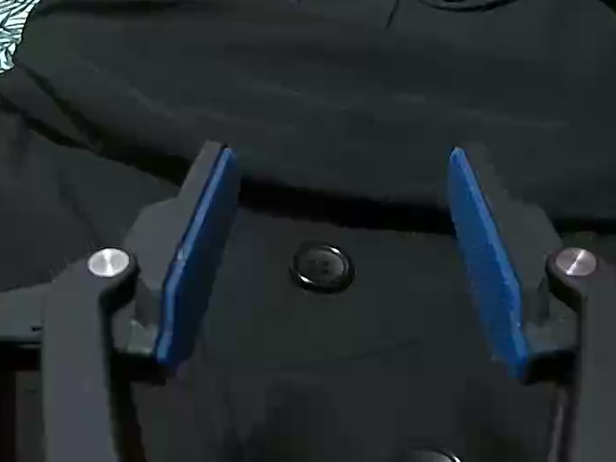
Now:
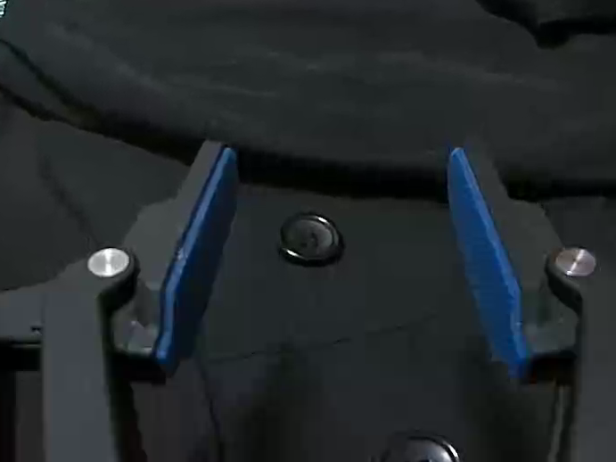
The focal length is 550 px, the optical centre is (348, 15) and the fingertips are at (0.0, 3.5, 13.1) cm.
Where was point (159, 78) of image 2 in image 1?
[174, 109]
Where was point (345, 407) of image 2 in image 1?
[356, 421]
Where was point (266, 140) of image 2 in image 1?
[279, 170]
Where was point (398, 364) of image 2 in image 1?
[406, 382]
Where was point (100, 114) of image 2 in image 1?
[117, 142]
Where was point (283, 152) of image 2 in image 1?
[295, 182]
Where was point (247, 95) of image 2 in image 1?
[260, 128]
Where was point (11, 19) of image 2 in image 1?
[28, 45]
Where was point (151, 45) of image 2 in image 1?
[167, 77]
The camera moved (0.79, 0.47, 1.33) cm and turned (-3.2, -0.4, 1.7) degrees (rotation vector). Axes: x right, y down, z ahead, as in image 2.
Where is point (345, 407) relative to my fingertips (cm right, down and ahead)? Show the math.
In image 1: (356, 421)
Lens distortion: too large to triangulate
Estimated depth ≈ 12.4 cm
Right of the camera ≈ -0.1 cm
Down from the camera ≈ 10.8 cm
Offset = (right, down, depth) - fingertips = (-0.1, 10.8, 12.4) - (0.0, 3.5, 13.1) = (-0.1, 7.3, -0.7) cm
Is that point where the fingertips would close? no
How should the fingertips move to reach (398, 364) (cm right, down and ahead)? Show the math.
In image 1: (406, 382)
Lens distortion: too large to triangulate
Estimated depth ≈ 13.9 cm
Right of the camera ≈ 1.5 cm
Down from the camera ≈ 10.3 cm
Offset = (right, down, depth) - fingertips = (1.5, 10.3, 13.9) - (0.0, 3.5, 13.1) = (1.5, 6.8, 0.8) cm
Is that point where the fingertips would close? no
